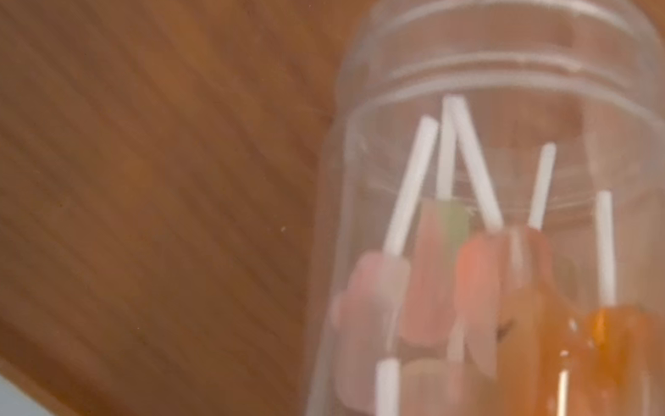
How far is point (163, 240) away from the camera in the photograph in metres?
0.16

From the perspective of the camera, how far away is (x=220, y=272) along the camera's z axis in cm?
15.4

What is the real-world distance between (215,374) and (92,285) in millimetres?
35

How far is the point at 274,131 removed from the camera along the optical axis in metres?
0.15

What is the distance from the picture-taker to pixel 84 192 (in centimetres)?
16.1

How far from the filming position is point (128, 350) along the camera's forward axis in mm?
156

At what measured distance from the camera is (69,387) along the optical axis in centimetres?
15.7

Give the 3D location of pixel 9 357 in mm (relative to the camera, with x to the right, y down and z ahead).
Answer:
(-72, 35, 159)

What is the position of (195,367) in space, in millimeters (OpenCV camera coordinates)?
(-32, 38, 153)

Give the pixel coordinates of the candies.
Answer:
(534,353)

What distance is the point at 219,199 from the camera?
0.16 meters

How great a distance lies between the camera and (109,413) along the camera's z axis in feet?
0.51

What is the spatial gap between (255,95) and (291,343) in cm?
5.8
